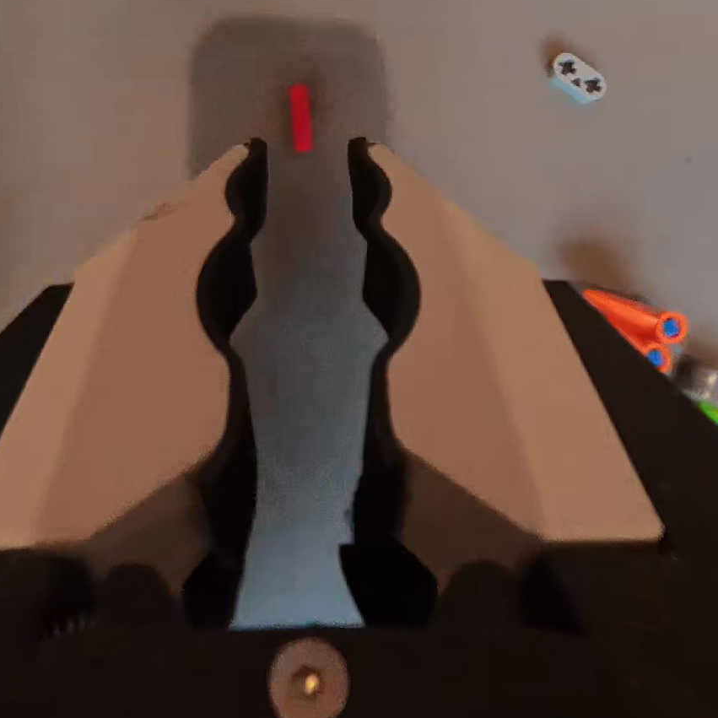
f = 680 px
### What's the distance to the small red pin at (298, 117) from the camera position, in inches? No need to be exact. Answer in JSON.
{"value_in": 6}

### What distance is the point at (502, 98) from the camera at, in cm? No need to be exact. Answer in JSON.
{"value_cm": 17}

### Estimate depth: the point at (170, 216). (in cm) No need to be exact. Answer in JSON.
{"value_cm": 10}

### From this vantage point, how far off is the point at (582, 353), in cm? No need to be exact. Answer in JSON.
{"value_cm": 9}

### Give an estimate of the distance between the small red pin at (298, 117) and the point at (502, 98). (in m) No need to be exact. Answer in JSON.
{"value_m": 0.05}

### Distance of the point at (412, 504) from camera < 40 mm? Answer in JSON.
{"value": false}

